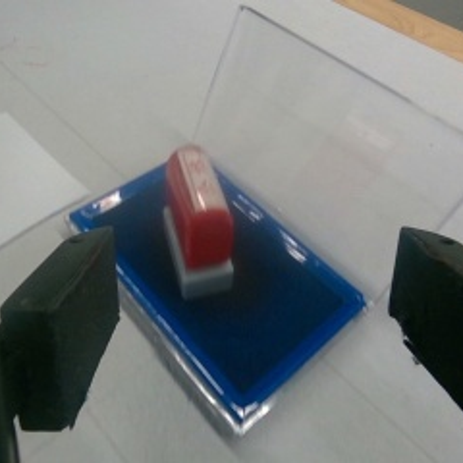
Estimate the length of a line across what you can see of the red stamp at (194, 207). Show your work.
Real size ≈ 6.7 cm
Edge pixels: (179, 147), (216, 293)
Size in the image = sqrt((216 - 179)^2 + (293 - 147)^2) = 151 px
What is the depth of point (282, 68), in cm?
22.0
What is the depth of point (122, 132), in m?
0.280
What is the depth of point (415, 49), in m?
0.370
